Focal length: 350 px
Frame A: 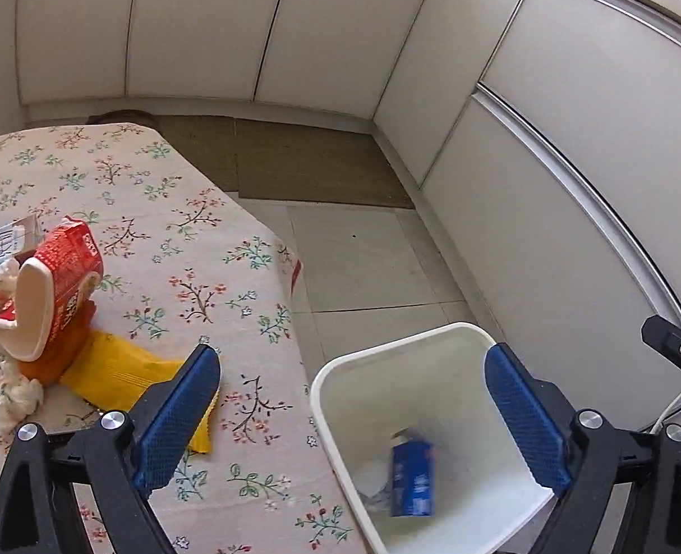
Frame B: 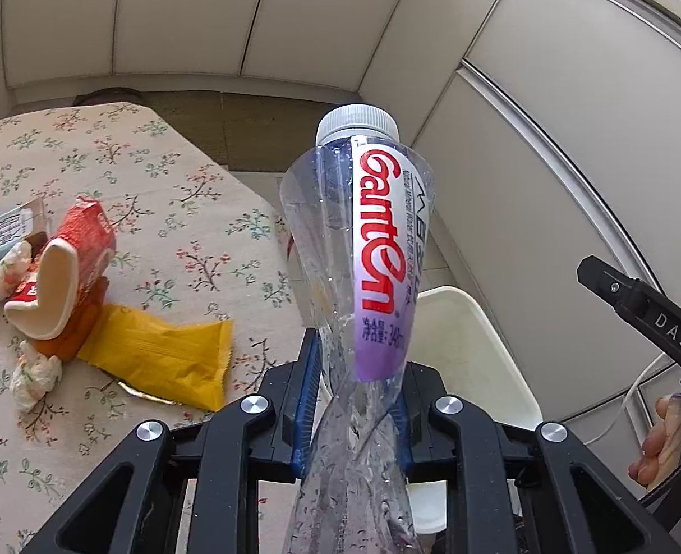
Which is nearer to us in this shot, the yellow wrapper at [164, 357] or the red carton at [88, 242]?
the red carton
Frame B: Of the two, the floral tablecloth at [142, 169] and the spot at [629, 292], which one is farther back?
the floral tablecloth at [142, 169]
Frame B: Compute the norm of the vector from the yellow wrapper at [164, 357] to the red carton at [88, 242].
10.1 centimetres
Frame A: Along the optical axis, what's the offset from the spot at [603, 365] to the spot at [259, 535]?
-22.4 centimetres
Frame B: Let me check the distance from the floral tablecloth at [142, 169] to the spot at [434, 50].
72.8 centimetres
